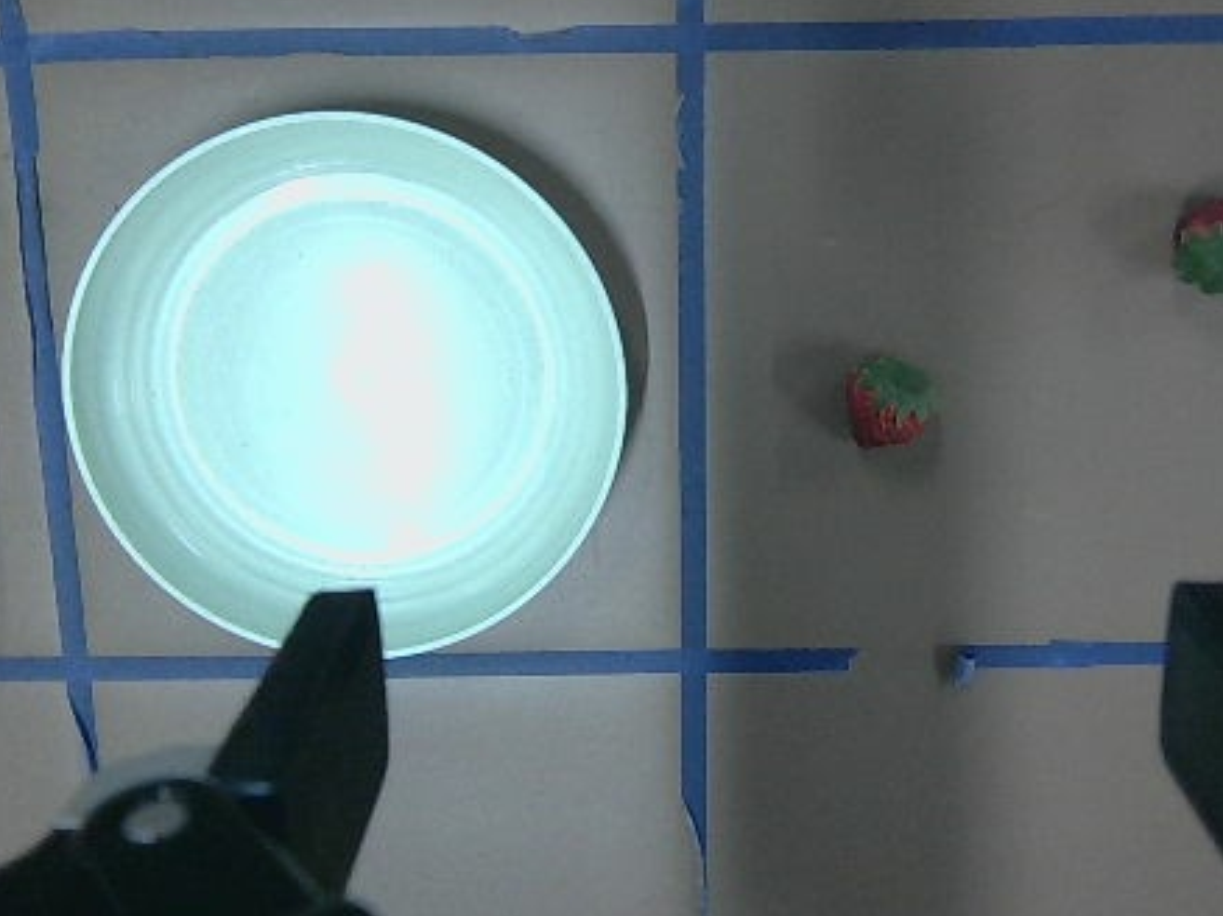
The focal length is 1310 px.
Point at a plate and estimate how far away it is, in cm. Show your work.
Location: (342, 361)
Edge pixels: (66, 355), (622, 406)
Size in pixels = √((622 − 66)² + (406 − 355)²) = 558 px
True size ≈ 19.6 cm
Distance = focal length × true size / size in pixels = 1310 × 19.6 / 558 = 46.0 cm
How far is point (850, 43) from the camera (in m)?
0.459
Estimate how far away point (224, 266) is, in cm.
46.5
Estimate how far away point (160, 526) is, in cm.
47.5
